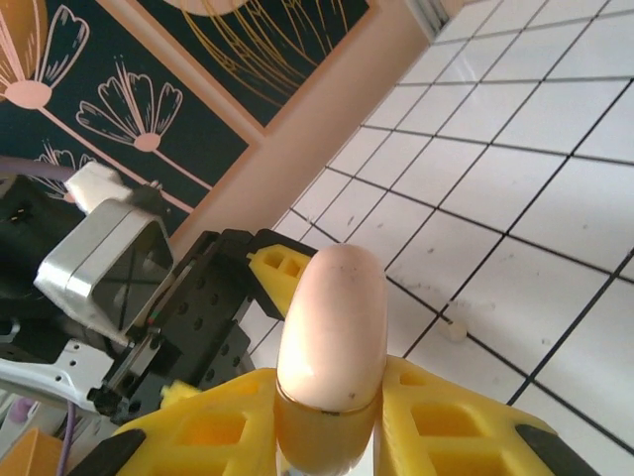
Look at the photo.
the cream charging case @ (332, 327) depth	0.078 m
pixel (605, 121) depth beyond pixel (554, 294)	0.061 m
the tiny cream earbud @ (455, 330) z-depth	0.346 m
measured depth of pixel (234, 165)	0.730 m
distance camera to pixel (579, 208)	0.339 m
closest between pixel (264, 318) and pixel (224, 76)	pixel (264, 318)
